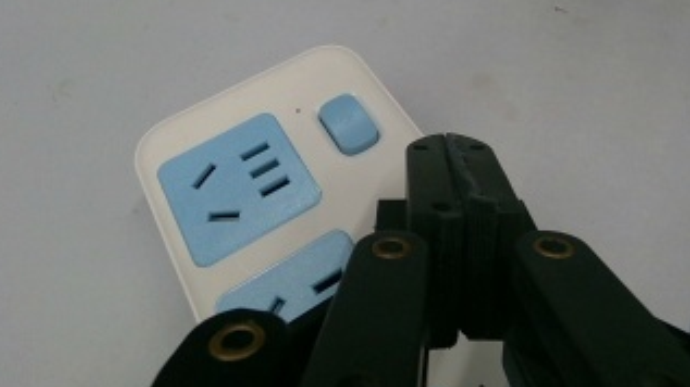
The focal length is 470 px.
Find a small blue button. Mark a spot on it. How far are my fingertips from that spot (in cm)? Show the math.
Where the fingertips would meet: pixel (451, 203), depth ≈ 11.4 cm
Small blue button: pixel (349, 122), depth ≈ 12.6 cm
Ahead = object depth - fingertip depth = 12.6 - 11.4 = 1.2 cm
Right of the fingertips ≈ -2.6 cm
Down from the fingertips ≈ -2.1 cm
Total distance = √(ahead² + right² + down²) = √(1.2² + (-2.6)² + (-2.1)²) = 3.6 cm
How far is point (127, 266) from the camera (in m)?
0.14
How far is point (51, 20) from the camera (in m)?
0.19
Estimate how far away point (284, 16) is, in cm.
18.6
